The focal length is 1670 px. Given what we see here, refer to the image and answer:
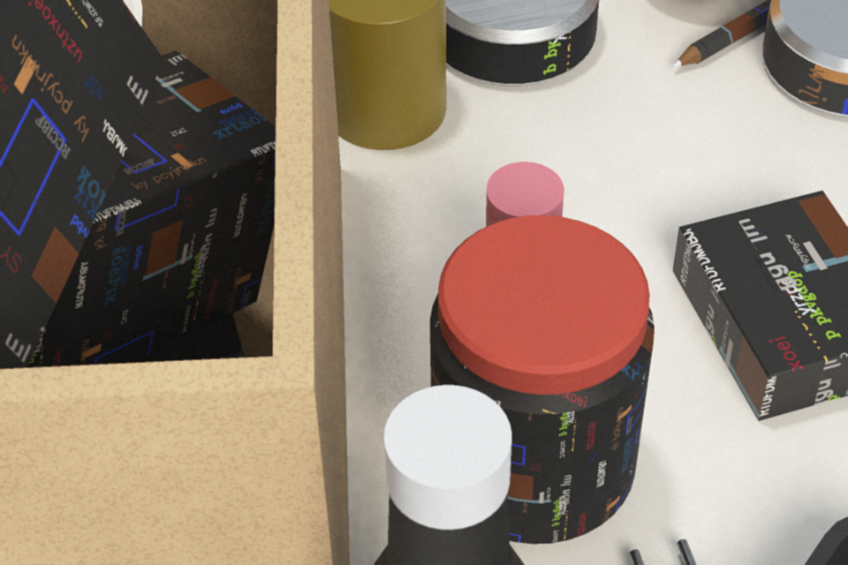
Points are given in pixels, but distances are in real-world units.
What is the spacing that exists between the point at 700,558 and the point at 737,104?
25.9cm

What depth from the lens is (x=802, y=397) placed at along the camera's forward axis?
67.5cm

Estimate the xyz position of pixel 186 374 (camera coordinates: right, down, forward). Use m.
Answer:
(-0.060, 0.023, 0.419)

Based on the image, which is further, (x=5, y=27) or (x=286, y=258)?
(x=5, y=27)

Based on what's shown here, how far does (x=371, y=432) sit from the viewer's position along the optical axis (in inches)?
26.70

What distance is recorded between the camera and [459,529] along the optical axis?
39.6 cm

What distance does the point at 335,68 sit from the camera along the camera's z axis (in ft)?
2.495

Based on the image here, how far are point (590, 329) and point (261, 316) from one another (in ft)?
0.631

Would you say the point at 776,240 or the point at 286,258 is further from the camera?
the point at 776,240

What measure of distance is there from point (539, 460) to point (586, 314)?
0.057 m

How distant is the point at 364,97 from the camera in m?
0.763

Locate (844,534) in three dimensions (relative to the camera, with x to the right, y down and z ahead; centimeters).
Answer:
(15.1, 9.1, 59.8)

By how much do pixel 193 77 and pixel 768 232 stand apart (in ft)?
0.829

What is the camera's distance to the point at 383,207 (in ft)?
2.501

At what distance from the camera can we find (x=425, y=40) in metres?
0.746

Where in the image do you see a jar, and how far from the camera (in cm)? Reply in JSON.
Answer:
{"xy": [551, 363], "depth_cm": 56.2}

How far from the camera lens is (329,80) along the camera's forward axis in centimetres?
67.0

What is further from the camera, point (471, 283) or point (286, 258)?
point (471, 283)
